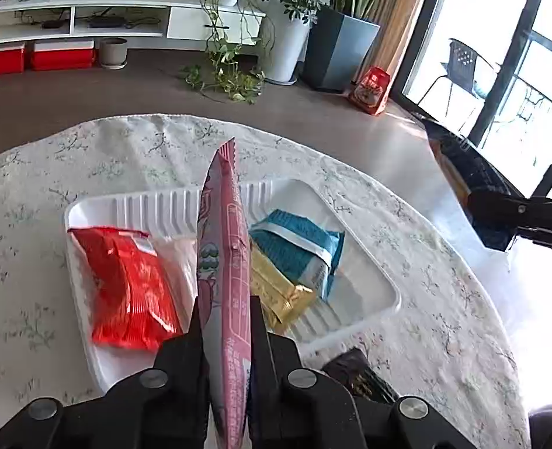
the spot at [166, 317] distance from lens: 9.9 inches.
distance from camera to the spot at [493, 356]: 13.8 inches.
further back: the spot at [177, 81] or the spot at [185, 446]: The spot at [177, 81].
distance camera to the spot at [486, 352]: 13.9 inches.
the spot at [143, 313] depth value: 9.3 inches.
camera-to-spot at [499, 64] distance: 77.6 inches.
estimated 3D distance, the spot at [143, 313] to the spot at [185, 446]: 7.2 inches.
